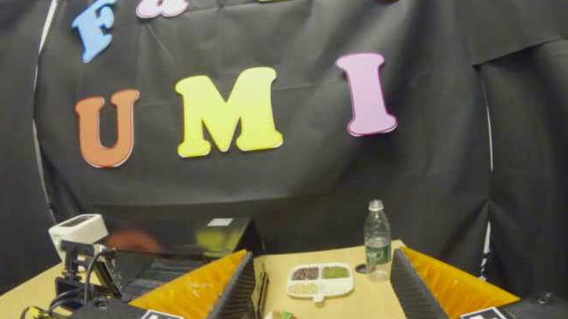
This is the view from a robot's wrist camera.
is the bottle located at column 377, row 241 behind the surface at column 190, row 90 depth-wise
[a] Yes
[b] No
b

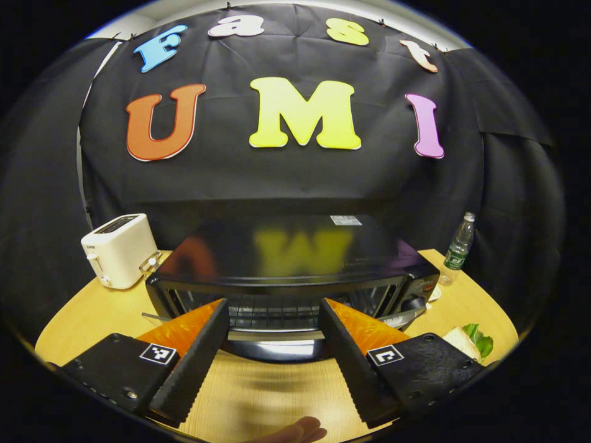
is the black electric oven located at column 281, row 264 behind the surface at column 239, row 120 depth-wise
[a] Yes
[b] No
b

